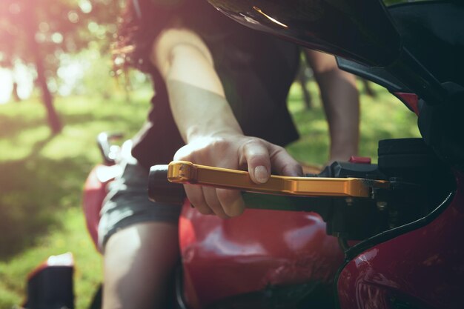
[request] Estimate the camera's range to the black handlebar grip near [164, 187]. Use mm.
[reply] ~605 mm.
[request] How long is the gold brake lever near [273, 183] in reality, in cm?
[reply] ~16.6 cm.
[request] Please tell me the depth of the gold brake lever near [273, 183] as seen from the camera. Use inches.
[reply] ~22.1 in.
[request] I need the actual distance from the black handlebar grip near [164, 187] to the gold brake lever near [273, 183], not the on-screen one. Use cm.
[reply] ~9.8 cm.
